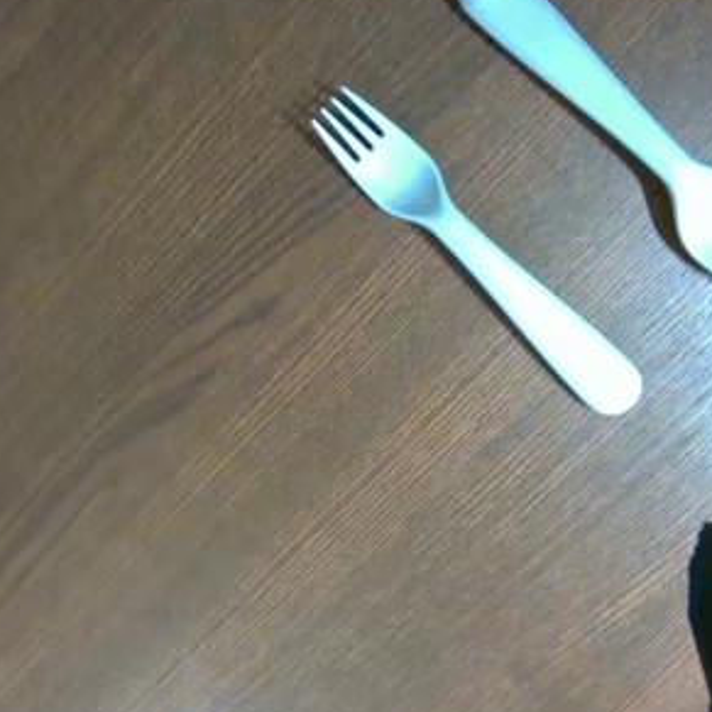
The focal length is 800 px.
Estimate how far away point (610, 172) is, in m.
0.291
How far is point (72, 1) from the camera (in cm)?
29.7
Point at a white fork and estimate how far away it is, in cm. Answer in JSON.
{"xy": [380, 155], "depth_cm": 29.1}
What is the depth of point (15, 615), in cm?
33.9
